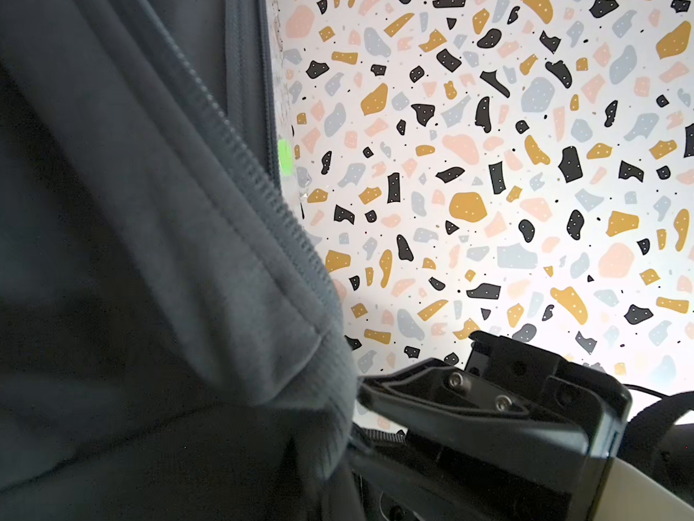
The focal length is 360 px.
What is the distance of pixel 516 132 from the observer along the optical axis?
0.68 metres

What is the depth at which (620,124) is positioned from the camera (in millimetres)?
676

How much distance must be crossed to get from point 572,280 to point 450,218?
0.23 m

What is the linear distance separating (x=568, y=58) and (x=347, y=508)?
2.638 ft

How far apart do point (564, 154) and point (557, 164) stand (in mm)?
20

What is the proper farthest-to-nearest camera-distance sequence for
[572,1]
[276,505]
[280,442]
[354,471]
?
[572,1], [354,471], [280,442], [276,505]

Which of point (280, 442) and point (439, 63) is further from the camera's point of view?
point (439, 63)

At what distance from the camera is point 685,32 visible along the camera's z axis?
2.176ft

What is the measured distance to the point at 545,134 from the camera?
0.68m

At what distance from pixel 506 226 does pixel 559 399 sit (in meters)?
0.59

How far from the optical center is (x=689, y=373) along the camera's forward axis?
69.7 cm

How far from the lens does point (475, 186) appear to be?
2.262ft

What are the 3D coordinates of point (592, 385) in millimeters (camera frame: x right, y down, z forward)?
(91, 44, 147)

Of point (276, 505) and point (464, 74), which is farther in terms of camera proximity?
point (464, 74)

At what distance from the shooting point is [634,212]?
68.4 centimetres

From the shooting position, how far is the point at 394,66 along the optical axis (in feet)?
2.24

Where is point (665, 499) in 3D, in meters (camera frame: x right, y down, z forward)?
(0.101, 0.071, 0.128)

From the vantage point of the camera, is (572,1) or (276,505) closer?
(276,505)

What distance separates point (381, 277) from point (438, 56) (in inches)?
15.50

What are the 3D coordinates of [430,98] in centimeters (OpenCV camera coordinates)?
(14.9, -27.8, 68.4)

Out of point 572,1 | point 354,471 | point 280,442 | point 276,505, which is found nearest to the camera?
point 276,505

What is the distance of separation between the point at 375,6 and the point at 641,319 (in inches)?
27.79

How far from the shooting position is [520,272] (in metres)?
0.69
